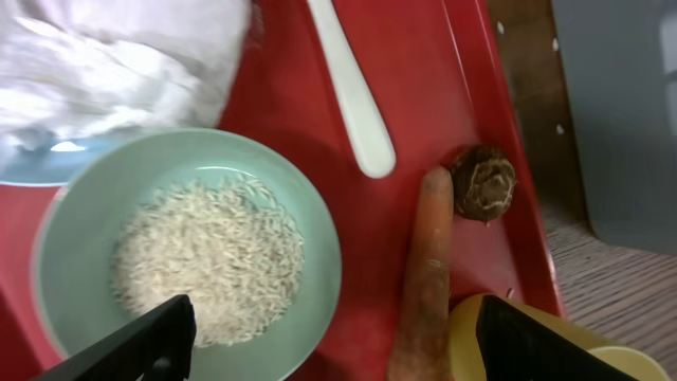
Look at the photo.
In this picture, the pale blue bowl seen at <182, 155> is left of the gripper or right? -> Left.
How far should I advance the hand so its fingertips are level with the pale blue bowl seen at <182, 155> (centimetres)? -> About 7.9cm.
